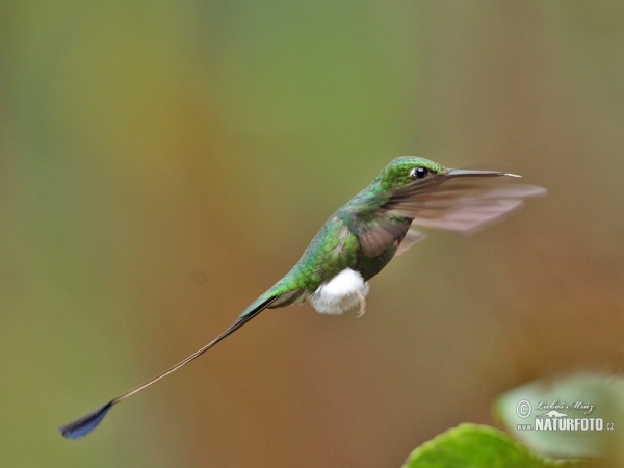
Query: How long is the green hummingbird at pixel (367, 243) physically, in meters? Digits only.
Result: 0.125
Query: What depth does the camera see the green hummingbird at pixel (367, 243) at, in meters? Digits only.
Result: 0.226
